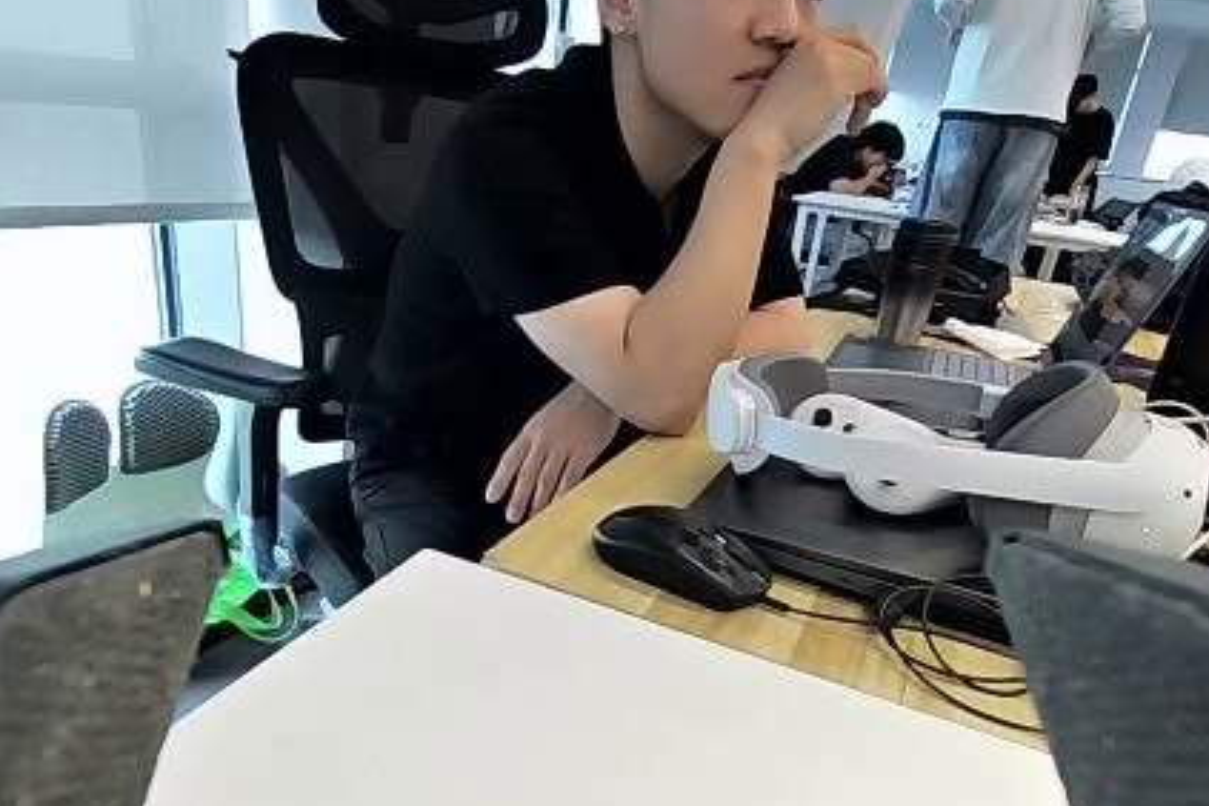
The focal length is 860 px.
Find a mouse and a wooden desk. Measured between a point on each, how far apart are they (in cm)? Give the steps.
Mouse: pixel (681, 553), depth ≈ 48.1 cm
Wooden desk: pixel (801, 633), depth ≈ 46.3 cm
Offset across the image ≈ 7.6 cm
Depth offset = 48.1 − 46.3 = 1.8 cm
Total distance = √(offset across the image² + depth offset²) = √(7.6² + 1.8²) = 7.8 cm
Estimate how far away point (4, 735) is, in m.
0.06
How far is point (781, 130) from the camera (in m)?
0.68
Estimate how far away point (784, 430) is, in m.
0.53
